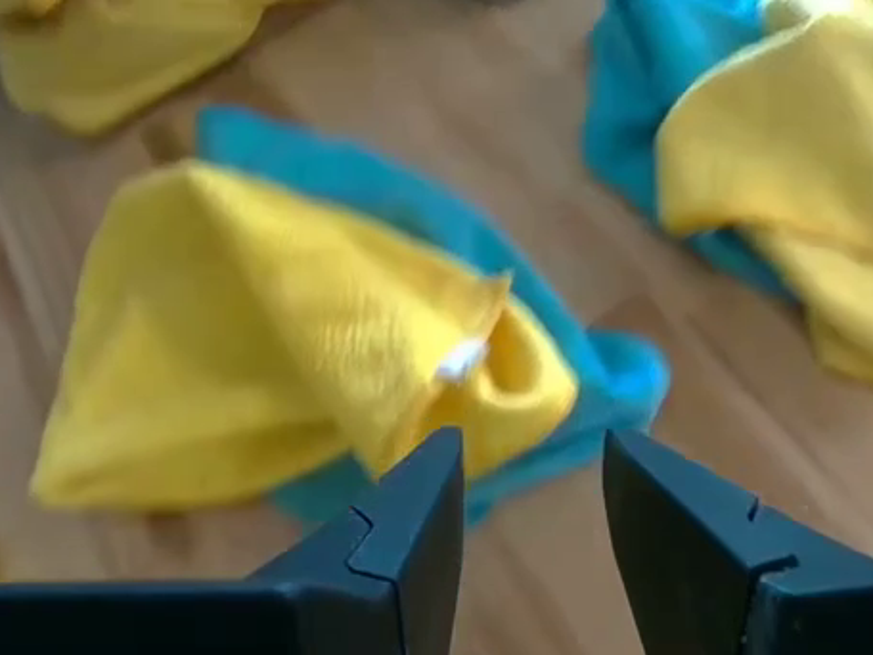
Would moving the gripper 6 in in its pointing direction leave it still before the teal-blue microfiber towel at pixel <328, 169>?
Yes.
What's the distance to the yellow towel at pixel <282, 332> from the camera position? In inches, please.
9.0 in.
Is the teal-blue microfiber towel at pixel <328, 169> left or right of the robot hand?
Left.
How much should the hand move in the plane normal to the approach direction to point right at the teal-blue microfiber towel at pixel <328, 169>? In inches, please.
3.4 in to the left and 1.2 in up.
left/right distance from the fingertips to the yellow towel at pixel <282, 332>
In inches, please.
3.3 in to the left.
